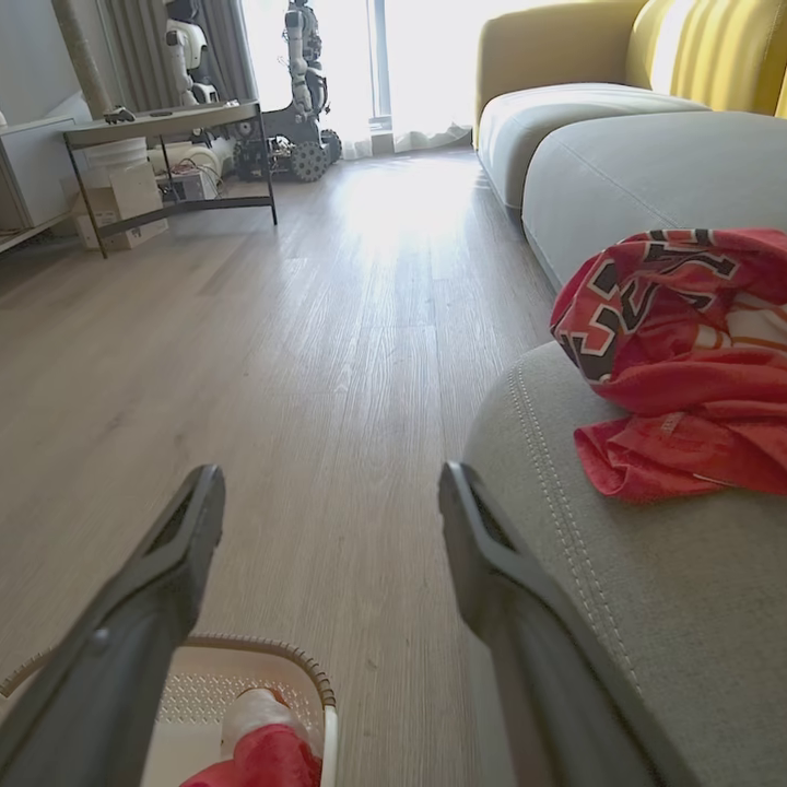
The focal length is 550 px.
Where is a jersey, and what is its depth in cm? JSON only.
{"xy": [712, 350], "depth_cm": 28.9}
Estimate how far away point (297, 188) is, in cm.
312.8
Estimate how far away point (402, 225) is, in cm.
216.7
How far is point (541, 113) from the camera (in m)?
1.669
